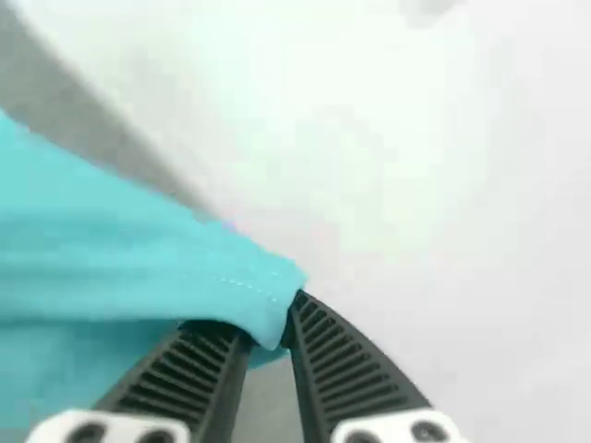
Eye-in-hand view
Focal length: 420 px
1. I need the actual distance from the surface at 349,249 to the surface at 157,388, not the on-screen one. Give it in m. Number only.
0.451
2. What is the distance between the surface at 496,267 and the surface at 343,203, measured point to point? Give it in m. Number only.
0.186
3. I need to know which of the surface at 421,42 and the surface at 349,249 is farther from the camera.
surface at 349,249
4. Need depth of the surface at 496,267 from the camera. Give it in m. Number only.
0.470
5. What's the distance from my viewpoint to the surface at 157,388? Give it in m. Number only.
0.085
